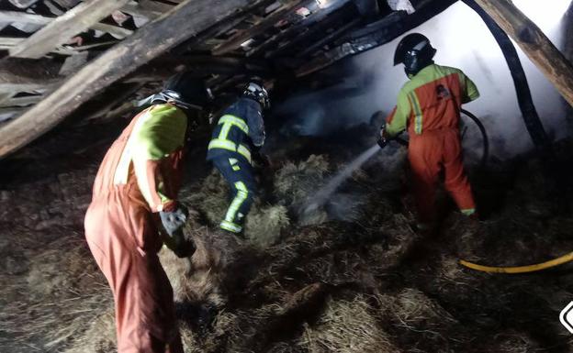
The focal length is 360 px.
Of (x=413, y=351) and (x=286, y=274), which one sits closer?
(x=413, y=351)

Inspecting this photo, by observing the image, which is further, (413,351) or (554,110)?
(554,110)

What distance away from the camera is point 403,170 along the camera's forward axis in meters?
5.57

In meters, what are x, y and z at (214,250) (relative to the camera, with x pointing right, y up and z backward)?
(-0.78, -0.80, -3.83)

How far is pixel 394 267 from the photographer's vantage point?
3584 millimetres

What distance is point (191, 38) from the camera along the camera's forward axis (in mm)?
3387

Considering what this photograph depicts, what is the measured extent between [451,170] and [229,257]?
2575 millimetres

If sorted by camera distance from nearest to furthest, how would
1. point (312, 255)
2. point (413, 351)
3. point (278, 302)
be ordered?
point (413, 351)
point (278, 302)
point (312, 255)

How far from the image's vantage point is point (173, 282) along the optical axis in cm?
356

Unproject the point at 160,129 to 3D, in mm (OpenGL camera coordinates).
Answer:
(-897, 333, -2529)

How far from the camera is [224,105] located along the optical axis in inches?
235

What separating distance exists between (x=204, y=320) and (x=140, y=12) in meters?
2.62

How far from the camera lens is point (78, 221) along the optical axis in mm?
4625

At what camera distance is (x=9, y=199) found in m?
4.41

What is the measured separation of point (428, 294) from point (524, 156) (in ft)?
12.6

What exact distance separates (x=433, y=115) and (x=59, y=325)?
4.18m

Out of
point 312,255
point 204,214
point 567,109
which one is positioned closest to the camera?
point 312,255

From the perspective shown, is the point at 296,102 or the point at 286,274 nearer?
the point at 286,274

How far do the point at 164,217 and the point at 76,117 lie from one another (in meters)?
2.60

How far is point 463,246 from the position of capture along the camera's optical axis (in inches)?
155

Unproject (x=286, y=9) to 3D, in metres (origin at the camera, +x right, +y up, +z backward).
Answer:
(-0.01, 1.92, -4.08)

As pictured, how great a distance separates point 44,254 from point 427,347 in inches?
158

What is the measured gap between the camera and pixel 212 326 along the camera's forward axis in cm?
298
